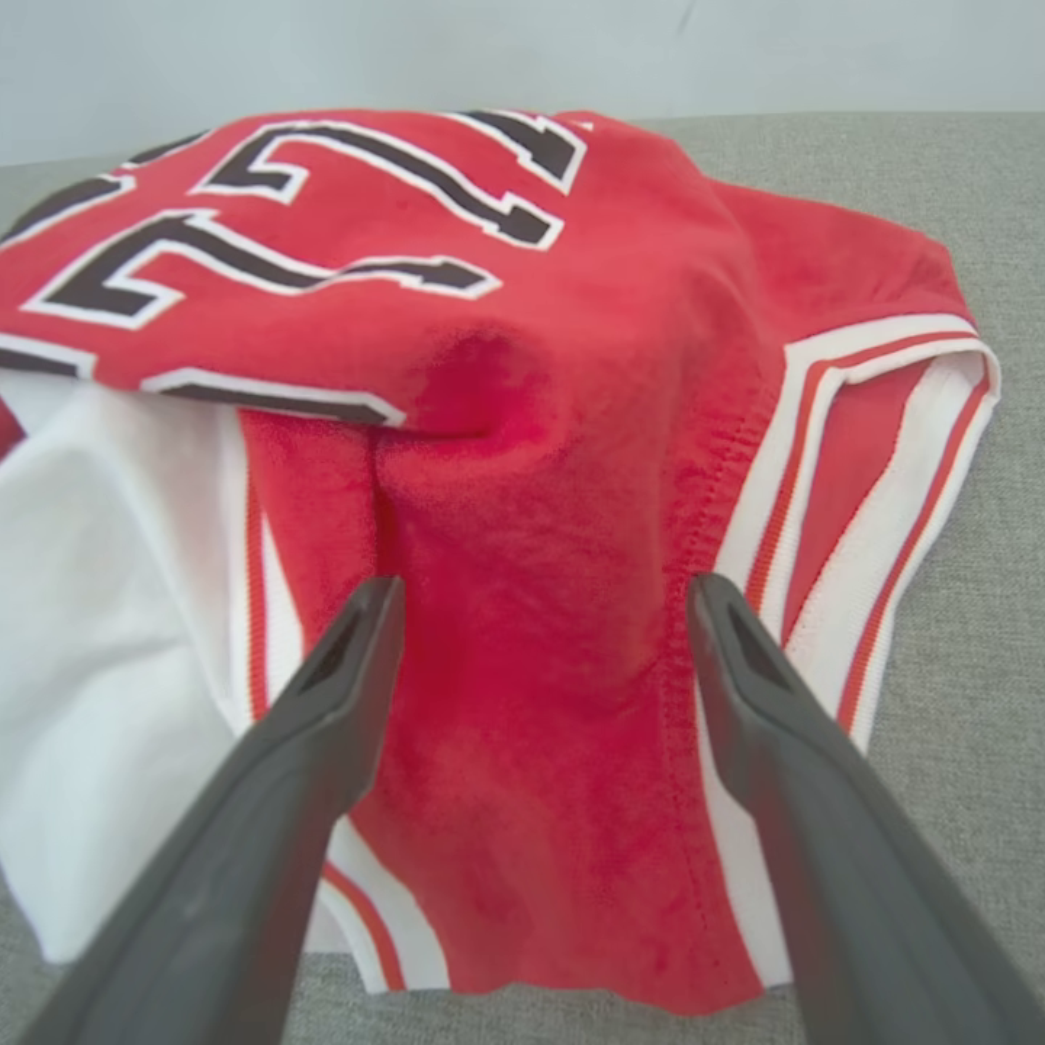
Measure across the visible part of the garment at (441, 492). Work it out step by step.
Real size ≈ 15.9 cm
Opposite edges: (404, 987), (470, 114)
Apparent size = √((470 − 404)² + (987 − 114)²) = 875 px
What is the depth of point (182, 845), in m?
0.06
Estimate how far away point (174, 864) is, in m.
0.06
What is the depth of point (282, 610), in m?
0.10
